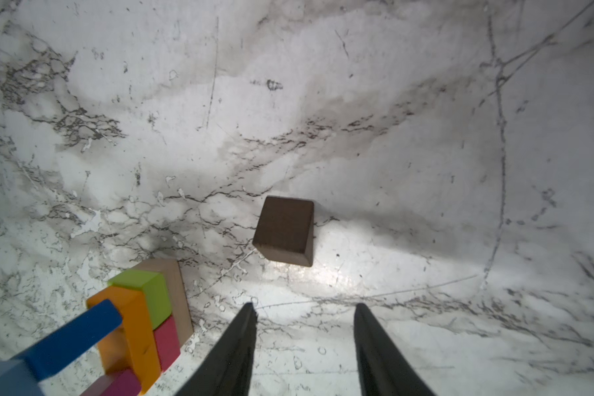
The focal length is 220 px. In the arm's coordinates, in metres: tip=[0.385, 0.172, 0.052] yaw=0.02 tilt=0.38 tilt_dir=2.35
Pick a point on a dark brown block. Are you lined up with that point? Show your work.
Dark brown block: pixel (282, 238)
Going straight down, the gripper lands at: (320, 268)
Gap right in the picture ≈ -0.018 m
Gap up in the picture ≈ 0.022 m
Picture right, in the arm's axes = (cos(yaw), sin(yaw)) = (cos(0.02), sin(0.02)) = (1.000, 0.020)
Picture up, in the arm's axes = (-sin(yaw), cos(yaw)) = (-0.020, 1.000)
Move = gap right × picture right + gap up × picture up = -0.018 × (1.000, 0.020) + 0.022 × (-0.020, 1.000) = (-0.018, 0.022) m
Target = tip + move = (0.385, 0.172) + (-0.018, 0.022) = (0.367, 0.194) m
Length of the move = √((-0.018)² + 0.022²) = 0.028 m
Lined up (within 0.02 m)? 0.028 ≥ 0.02, so no
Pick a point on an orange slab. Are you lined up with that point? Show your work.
Orange slab: pixel (126, 348)
Going straight down, the gripper lands at: (320, 268)
Gap right in the picture ≈ -0.102 m
Gap up in the picture ≈ -0.037 m
Picture right, in the arm's axes = (cos(yaw), sin(yaw)) = (cos(0.02), sin(0.02)) = (1.000, 0.020)
Picture up, in the arm's axes = (-sin(yaw), cos(yaw)) = (-0.020, 1.000)
Move = gap right × picture right + gap up × picture up = -0.102 × (1.000, 0.020) + (-0.037) × (-0.020, 1.000) = (-0.101, -0.039) m
Target = tip + move = (0.385, 0.172) + (-0.101, -0.039) = (0.284, 0.133) m
Length of the move = √((-0.101)² + (-0.039)²) = 0.108 m
Lined up (within 0.02 m)? 0.108 ≥ 0.02, so no
